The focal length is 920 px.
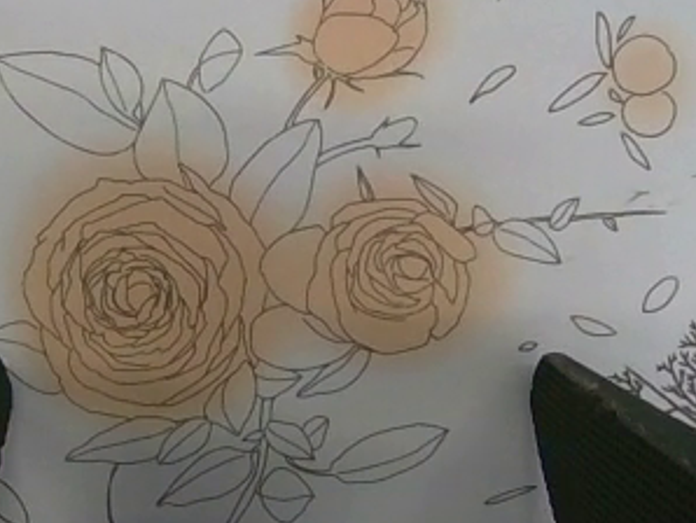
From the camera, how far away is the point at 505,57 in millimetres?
149

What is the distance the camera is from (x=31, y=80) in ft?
0.471

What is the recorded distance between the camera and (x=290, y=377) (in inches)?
6.03

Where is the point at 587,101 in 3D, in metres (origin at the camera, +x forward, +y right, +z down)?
(0.151, 0.038, -0.026)

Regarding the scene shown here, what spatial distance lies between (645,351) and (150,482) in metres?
0.086

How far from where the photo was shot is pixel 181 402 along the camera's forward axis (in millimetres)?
152

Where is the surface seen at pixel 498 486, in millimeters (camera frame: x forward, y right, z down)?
(158, 25, 38)

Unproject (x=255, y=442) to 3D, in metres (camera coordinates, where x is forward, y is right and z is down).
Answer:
(0.154, -0.016, 0.031)

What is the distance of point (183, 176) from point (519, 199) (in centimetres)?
5.5

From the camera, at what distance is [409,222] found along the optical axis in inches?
5.96

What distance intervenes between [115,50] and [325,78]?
0.034 meters

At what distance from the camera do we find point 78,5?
143mm

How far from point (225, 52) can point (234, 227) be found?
2.8cm

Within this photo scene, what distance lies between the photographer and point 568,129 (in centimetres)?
15.1

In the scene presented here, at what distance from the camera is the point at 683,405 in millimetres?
159

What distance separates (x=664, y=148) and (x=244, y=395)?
0.080 metres

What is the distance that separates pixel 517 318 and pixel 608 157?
0.030 meters

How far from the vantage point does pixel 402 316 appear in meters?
0.153
